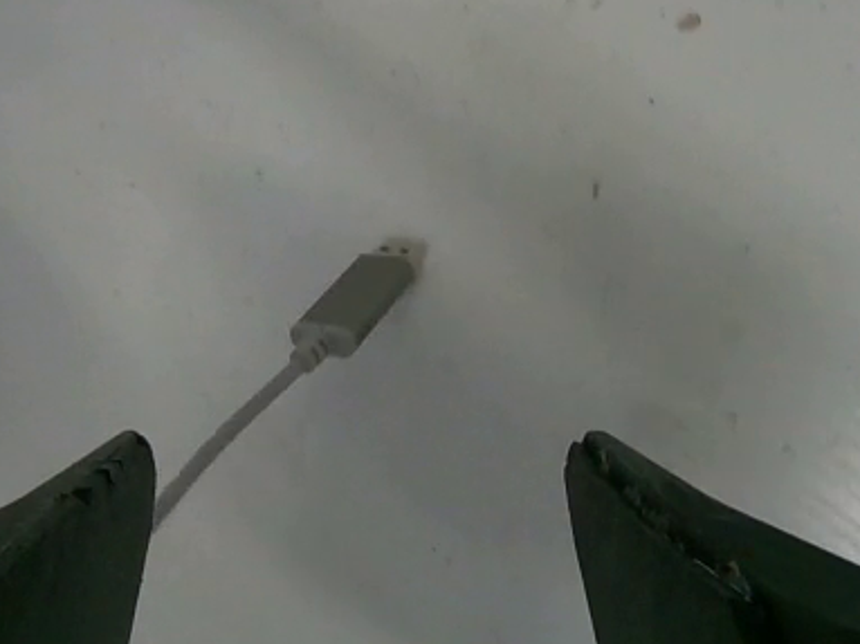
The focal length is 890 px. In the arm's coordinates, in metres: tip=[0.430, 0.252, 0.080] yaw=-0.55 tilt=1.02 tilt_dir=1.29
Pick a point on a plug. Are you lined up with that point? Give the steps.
Plug: at (360, 299)
Where the gripper would land if it went straight down: (498, 441)
Offset right in the picture ≈ -0.028 m
Offset up in the picture ≈ 0.037 m
Picture right, in the arm's axes = (cos(yaw), sin(yaw)) = (cos(-0.55), sin(-0.55)) = (0.853, -0.523)
Picture up, in the arm's axes = (-sin(yaw), cos(yaw)) = (0.523, 0.853)
Move = offset right · picture right + offset up · picture up = -0.028 · (0.853, -0.523) + 0.037 · (0.523, 0.853) = (-0.005, 0.046) m
Target = tip + move = (0.430, 0.252) + (-0.005, 0.046) = (0.425, 0.298) m
Distance to move = √((-0.005)² + 0.046²) = 0.046 m
Lined up (within 0.02 m)? 0.046 ≥ 0.02, so no
